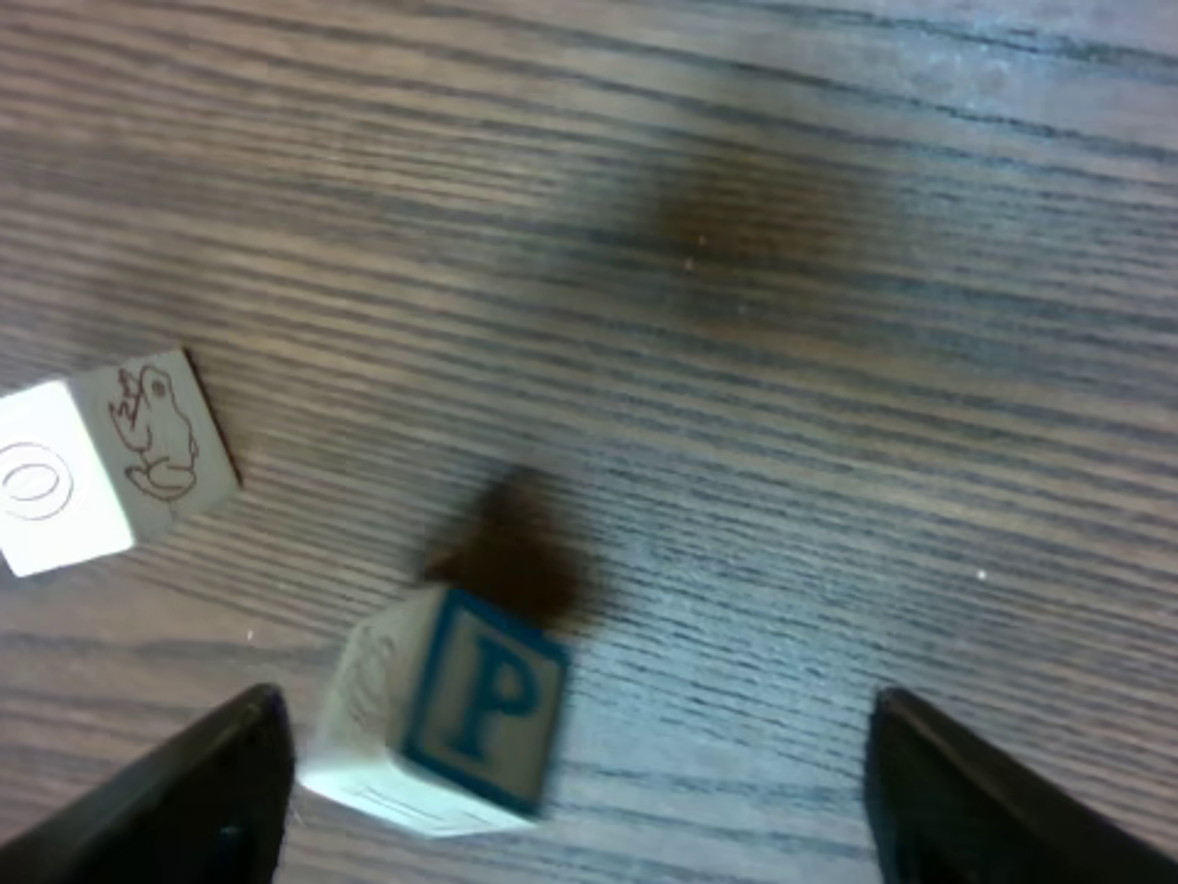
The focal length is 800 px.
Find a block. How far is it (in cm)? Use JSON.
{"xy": [94, 462], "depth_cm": 13.0}
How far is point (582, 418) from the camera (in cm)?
13.7
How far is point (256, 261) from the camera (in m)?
0.145
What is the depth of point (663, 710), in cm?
15.0
